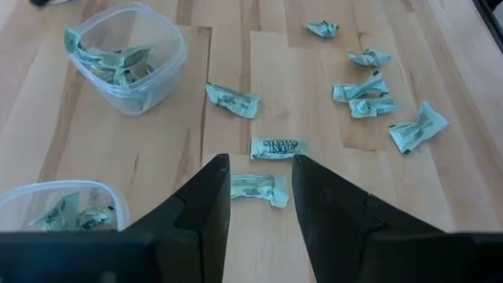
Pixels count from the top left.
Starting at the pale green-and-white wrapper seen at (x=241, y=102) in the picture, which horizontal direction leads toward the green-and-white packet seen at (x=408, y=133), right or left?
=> right
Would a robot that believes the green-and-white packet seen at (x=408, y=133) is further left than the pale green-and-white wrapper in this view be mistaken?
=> yes
